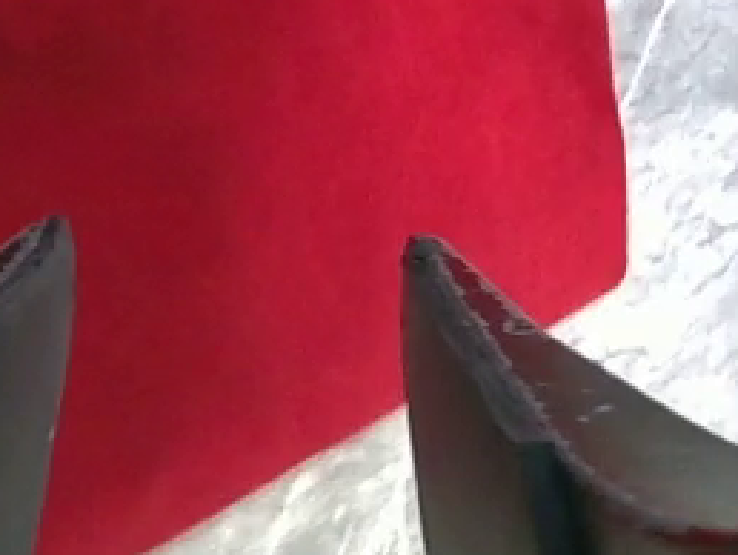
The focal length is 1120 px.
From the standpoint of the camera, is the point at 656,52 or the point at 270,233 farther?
the point at 656,52

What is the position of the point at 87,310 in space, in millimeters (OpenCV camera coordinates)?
(-61, 7, 242)

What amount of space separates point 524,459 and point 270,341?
7.92 inches

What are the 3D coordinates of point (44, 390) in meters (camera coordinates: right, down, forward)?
(-0.038, 0.013, 0.133)

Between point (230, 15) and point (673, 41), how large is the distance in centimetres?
19.9

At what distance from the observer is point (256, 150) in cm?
25.6

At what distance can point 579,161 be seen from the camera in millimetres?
346

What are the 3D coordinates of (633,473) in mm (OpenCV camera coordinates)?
(17, 13, 77)

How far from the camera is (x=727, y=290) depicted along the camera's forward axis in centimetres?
46.4

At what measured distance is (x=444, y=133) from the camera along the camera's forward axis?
29.8 cm

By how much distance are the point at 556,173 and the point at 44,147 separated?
0.167m

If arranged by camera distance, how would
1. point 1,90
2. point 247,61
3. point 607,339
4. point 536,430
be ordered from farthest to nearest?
1. point 607,339
2. point 247,61
3. point 1,90
4. point 536,430

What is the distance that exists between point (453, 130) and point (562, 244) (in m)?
0.069

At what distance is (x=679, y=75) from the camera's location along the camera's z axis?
1.288 feet

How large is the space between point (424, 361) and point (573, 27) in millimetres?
221

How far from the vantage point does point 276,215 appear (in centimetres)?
26.6

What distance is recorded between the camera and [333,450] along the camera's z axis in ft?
1.140

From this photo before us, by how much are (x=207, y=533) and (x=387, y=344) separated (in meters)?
0.077

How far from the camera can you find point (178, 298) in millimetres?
256

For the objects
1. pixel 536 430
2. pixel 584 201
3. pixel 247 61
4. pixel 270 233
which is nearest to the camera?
pixel 536 430

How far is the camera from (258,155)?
256 mm

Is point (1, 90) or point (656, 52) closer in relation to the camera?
point (1, 90)

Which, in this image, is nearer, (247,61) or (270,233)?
(247,61)
